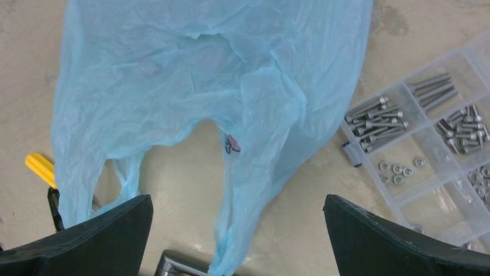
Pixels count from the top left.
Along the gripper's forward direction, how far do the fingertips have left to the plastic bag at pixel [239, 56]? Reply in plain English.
Approximately 169 millimeters.
